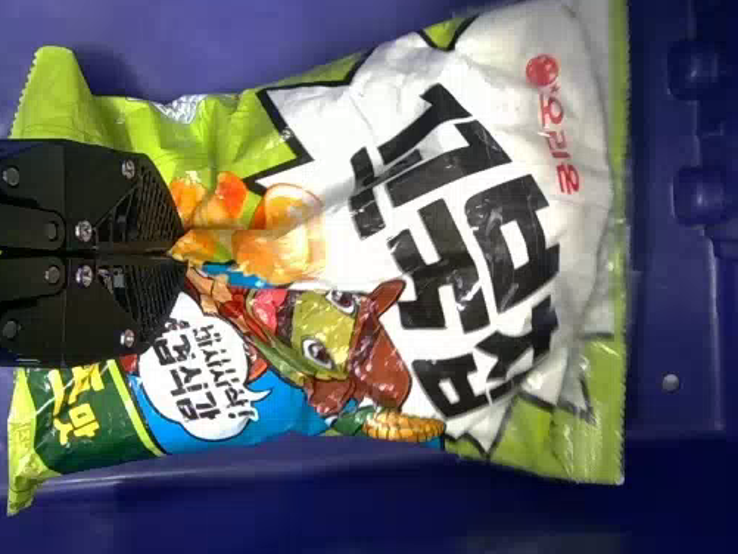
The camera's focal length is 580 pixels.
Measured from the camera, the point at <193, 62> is 227mm away.
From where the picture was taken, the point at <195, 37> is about 226mm away.
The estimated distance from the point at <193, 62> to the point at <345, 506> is 182mm.
